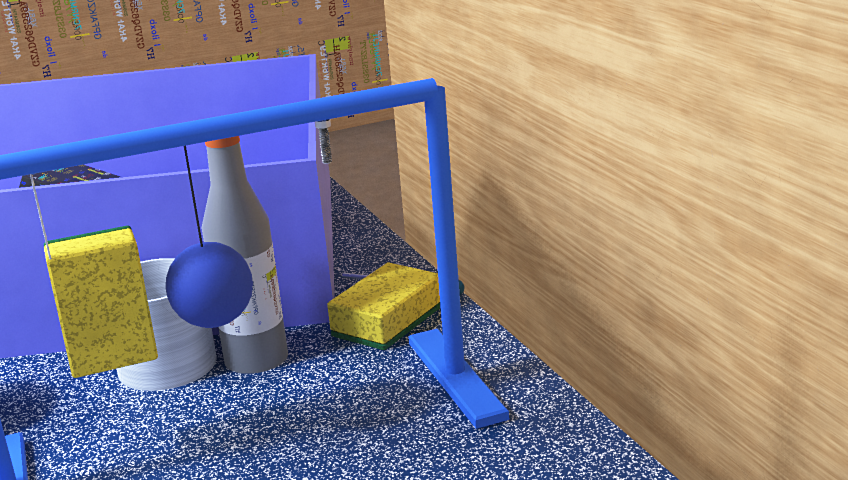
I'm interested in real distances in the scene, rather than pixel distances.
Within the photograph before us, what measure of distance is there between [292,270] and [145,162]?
0.439 metres

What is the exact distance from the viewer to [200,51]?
408.8 centimetres

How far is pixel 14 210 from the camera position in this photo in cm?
104.7

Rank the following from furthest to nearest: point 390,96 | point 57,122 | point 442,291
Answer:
point 57,122 > point 442,291 > point 390,96

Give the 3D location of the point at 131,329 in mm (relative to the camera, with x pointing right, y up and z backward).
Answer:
(-225, -69, -873)

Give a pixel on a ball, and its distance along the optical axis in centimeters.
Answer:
(209,284), 85.4 centimeters

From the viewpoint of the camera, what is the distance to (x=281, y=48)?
420.5cm

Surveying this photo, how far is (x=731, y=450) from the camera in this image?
1.251 m

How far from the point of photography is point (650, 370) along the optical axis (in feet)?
4.506

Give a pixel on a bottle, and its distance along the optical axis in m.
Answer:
[252, 239], 0.993 m

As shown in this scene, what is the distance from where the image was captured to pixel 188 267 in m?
0.858

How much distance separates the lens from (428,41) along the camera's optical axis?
176.8 centimetres

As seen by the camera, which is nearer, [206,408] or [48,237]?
[206,408]

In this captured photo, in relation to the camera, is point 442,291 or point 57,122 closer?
point 442,291

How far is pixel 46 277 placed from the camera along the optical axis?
1.076m

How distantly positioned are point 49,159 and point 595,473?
463 millimetres

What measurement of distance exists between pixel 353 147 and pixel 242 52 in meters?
0.532

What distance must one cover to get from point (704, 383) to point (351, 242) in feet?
1.406

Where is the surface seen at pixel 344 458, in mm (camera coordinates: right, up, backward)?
(-64, -175, -906)
